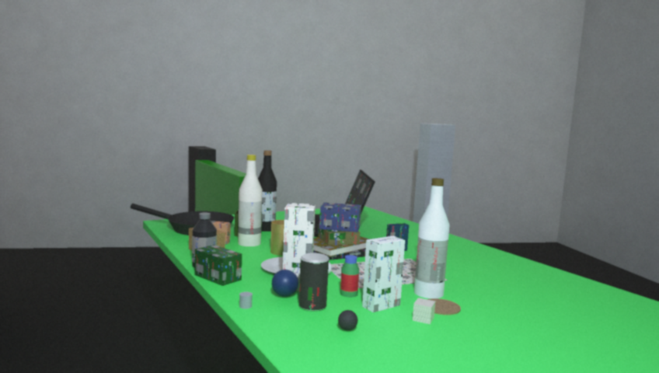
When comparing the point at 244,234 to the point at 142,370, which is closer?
the point at 244,234

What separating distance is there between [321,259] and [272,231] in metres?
0.47

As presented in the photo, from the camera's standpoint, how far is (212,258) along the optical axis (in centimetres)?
128.3

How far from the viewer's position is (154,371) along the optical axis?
203.0 centimetres

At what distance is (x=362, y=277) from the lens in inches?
54.47

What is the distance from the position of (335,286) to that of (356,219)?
0.32m

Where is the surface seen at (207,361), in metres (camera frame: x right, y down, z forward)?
(-0.523, 0.753, 2.124)

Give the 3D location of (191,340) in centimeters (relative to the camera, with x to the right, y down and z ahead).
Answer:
(-64.4, 72.0, 230.6)

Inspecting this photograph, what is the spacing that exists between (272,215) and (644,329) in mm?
1201

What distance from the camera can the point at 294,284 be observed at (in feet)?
3.92

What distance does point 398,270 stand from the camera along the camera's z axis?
1173 mm

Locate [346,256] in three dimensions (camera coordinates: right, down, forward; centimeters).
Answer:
(4.2, 17.6, 123.9)

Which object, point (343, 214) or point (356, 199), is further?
point (356, 199)

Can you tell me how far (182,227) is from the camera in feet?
5.67

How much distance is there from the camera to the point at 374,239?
1157 mm

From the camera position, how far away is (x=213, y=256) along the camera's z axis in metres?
1.28

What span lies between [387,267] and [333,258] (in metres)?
0.41

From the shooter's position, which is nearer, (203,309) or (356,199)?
(356,199)

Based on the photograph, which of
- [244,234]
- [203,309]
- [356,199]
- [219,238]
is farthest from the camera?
[203,309]

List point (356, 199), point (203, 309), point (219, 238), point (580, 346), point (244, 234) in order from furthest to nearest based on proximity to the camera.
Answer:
1. point (203, 309)
2. point (356, 199)
3. point (244, 234)
4. point (219, 238)
5. point (580, 346)

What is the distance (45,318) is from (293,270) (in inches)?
73.08

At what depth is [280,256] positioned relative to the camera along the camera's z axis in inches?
60.82

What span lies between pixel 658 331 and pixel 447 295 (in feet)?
1.54
